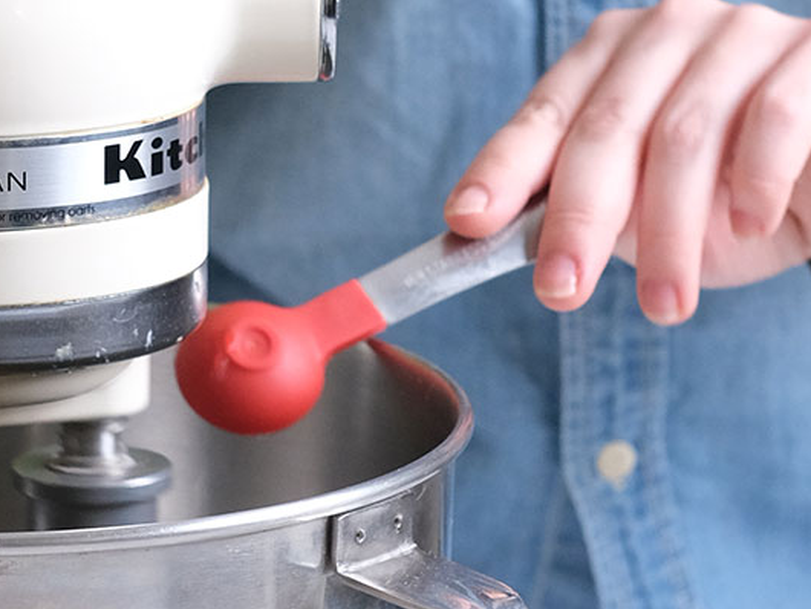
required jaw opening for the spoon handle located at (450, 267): 1.5 cm
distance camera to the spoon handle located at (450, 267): 68.8 cm
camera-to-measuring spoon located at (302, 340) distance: 68.7 cm
